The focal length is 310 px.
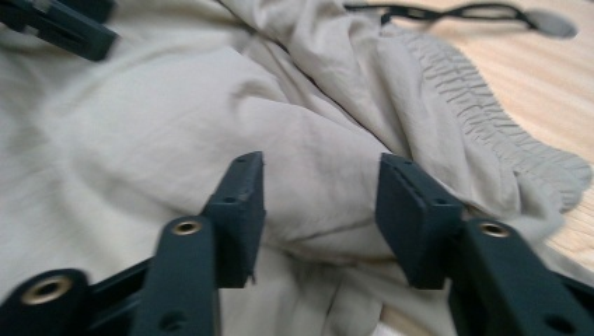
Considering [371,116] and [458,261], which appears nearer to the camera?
[458,261]

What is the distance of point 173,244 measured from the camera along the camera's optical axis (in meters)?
0.064

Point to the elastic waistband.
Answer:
(484,111)

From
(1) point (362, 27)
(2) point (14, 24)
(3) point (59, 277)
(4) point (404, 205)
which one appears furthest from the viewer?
(1) point (362, 27)

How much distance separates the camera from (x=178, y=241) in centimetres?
6.5

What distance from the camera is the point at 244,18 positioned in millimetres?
243

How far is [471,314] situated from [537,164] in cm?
16.6

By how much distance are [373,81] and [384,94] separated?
0.49 inches

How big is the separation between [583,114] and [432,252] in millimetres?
230

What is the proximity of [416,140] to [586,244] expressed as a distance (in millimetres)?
102

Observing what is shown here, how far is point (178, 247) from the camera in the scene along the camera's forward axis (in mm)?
63

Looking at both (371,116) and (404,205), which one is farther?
(371,116)

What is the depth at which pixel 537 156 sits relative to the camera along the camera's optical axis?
0.617 ft

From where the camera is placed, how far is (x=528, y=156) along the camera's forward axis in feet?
0.617

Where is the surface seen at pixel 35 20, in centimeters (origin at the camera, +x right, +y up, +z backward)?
(-15.0, 8.5, -17.4)

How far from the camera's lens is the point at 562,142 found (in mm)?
203

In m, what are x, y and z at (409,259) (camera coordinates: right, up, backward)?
(0.030, -0.025, -0.082)

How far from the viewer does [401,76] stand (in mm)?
198
